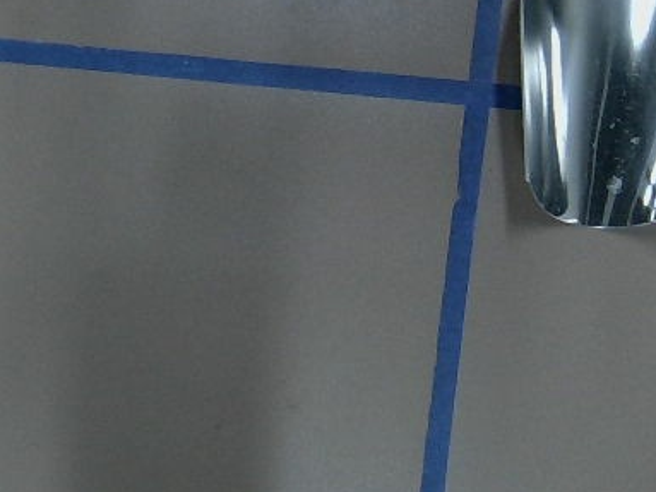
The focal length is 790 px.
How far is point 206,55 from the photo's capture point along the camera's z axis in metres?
0.338

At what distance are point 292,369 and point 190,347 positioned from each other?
1.75 inches

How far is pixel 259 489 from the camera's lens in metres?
0.335

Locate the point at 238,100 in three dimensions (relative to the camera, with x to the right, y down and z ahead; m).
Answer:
(-0.038, -0.062, 0.338)

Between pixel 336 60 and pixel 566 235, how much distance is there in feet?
0.394

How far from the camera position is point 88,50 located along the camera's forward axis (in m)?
0.339

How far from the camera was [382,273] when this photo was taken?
336 mm

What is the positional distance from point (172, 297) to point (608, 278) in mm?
183

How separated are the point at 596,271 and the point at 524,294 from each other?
0.031 metres

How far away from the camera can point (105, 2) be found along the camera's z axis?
1.112 feet

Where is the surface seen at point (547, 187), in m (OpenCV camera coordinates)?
(0.087, -0.023, 0.324)

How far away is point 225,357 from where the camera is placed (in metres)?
0.336

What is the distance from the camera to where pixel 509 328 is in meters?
0.335

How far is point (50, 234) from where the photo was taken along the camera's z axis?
0.337 meters

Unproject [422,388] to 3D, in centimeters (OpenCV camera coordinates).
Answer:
(4.0, 6.0, 33.5)

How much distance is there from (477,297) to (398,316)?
0.034 meters

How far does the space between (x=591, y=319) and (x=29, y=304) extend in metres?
0.239

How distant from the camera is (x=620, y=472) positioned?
33.4 centimetres
